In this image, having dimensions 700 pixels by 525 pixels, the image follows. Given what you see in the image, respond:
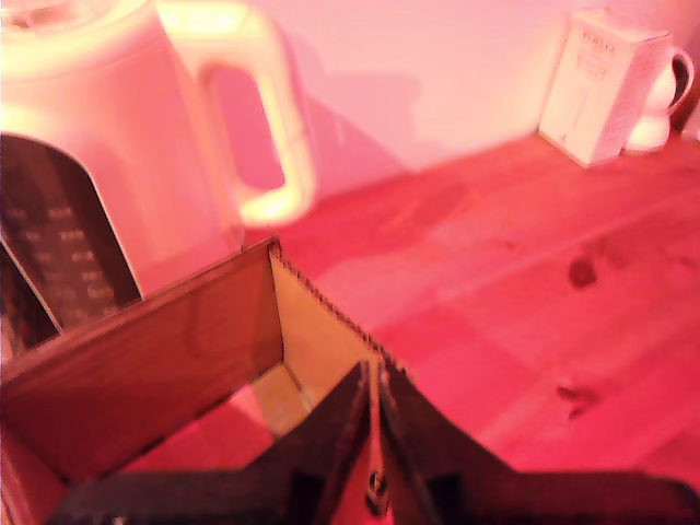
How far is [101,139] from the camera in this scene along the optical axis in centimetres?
27.4

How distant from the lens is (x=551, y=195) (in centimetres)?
53.6

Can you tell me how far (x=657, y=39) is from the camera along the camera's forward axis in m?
0.504

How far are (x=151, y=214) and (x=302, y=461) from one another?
0.279 m

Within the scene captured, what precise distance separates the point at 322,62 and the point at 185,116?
0.663 feet

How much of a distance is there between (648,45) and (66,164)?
0.538 metres

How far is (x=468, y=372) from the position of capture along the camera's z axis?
0.387m

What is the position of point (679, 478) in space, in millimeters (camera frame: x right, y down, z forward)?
(223, 145, 337)

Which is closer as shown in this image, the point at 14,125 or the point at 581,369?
the point at 14,125

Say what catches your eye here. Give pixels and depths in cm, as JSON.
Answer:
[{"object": "cardboard dice tower", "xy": [165, 361], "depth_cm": 29.8}]

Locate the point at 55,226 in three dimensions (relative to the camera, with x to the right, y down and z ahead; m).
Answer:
(-0.178, -0.024, 0.297)

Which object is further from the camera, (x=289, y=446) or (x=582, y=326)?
(x=582, y=326)

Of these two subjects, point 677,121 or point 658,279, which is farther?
point 677,121

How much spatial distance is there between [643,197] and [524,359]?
0.891ft

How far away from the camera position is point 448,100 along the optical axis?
572mm

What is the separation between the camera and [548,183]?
550 mm

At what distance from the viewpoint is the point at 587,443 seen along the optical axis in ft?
1.156

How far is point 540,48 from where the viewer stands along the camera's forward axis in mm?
581
